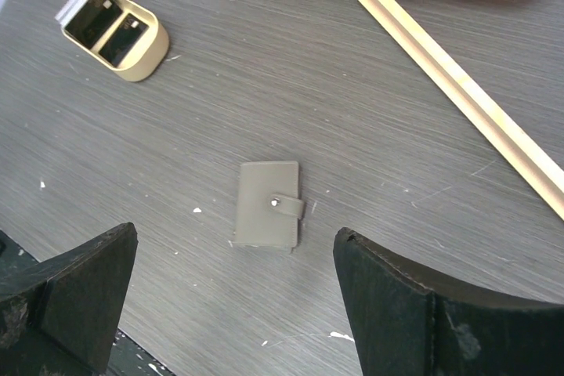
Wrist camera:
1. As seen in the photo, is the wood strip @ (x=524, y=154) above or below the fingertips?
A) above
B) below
A) above
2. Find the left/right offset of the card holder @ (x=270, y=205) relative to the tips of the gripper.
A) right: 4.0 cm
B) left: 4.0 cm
A) right: 4.0 cm
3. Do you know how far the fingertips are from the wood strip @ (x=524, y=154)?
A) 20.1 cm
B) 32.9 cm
B) 32.9 cm
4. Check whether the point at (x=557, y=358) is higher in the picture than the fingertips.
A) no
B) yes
A) no
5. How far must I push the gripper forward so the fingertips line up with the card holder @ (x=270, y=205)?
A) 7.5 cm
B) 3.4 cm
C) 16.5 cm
C) 16.5 cm
